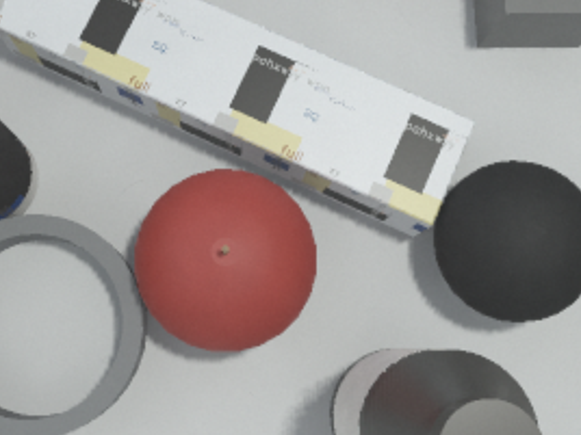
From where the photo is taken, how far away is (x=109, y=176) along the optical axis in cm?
43.3

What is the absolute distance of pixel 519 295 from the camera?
0.381 m

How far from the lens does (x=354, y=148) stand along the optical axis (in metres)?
0.398

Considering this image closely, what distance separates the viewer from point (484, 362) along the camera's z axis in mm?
319

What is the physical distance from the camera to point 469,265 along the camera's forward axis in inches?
15.13

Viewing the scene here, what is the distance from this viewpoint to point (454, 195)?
0.398 m

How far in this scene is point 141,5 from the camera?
15.77 inches

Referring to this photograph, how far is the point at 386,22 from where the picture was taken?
451 mm
